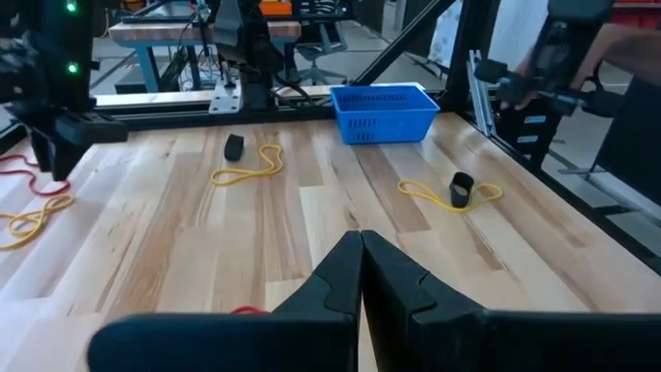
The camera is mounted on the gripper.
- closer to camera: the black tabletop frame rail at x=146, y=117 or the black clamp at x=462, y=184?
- The black clamp
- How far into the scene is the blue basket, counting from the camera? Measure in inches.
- 18.8 inches
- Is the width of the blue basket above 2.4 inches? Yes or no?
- Yes
